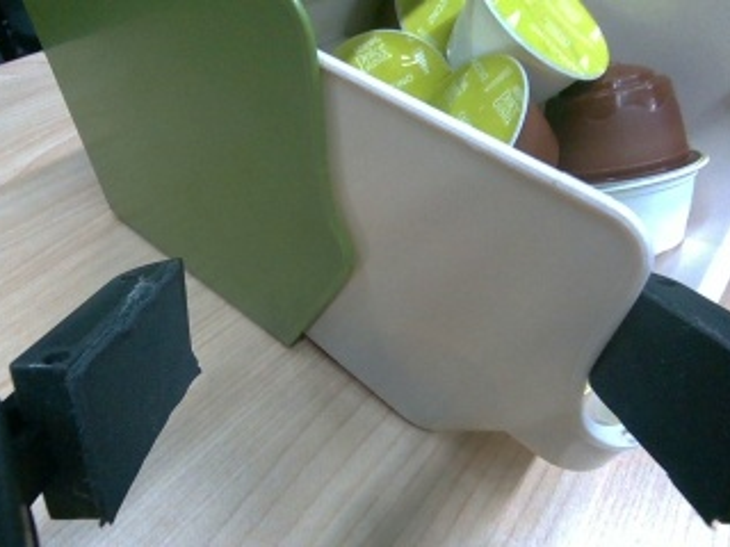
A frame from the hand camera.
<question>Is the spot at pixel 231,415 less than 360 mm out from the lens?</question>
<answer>Yes</answer>
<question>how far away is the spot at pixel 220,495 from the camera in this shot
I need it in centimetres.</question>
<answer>Approximately 15.1 cm</answer>
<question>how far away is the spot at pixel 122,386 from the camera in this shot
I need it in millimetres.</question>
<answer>Approximately 71 mm</answer>
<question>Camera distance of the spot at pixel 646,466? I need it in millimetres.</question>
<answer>Approximately 166 mm</answer>
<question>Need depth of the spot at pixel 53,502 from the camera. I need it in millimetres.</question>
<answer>Approximately 66 mm</answer>
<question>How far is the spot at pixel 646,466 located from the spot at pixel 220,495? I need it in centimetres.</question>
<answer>Approximately 13.8 cm</answer>
